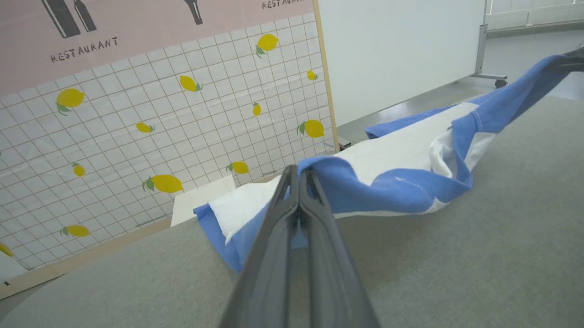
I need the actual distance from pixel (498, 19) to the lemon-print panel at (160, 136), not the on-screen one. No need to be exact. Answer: 368 cm or so.
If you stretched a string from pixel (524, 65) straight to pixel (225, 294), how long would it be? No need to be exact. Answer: They're about 230 cm apart.
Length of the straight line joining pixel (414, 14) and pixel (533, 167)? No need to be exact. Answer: Straight line: 112 cm.
